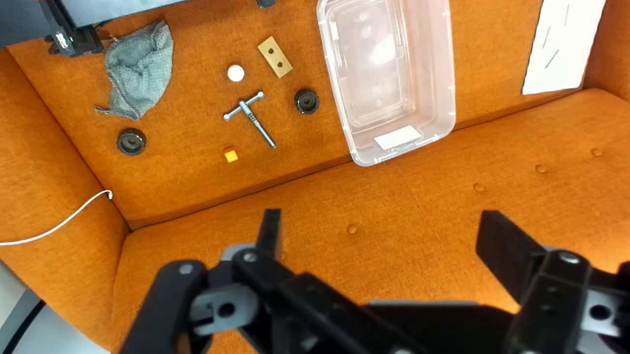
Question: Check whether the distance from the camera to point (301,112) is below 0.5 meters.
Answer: No

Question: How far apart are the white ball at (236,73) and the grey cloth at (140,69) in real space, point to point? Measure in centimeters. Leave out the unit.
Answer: 19.5

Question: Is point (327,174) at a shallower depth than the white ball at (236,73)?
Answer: No

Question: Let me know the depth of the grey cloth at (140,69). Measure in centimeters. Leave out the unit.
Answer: 75.2

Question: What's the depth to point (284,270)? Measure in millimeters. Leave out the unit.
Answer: 107

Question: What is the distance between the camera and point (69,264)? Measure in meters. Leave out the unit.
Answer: 0.798

